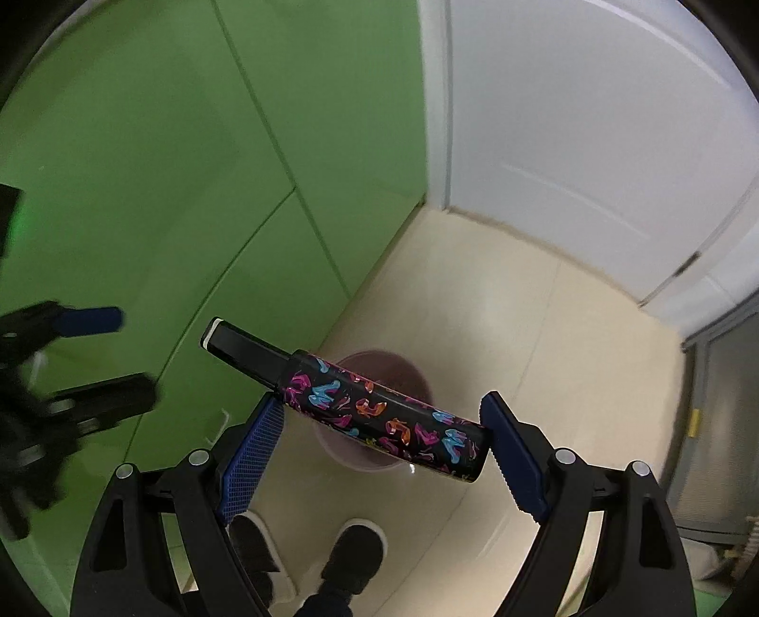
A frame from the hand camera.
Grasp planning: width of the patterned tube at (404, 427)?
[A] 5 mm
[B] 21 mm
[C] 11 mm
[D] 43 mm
B
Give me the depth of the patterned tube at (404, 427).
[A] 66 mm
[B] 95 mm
B
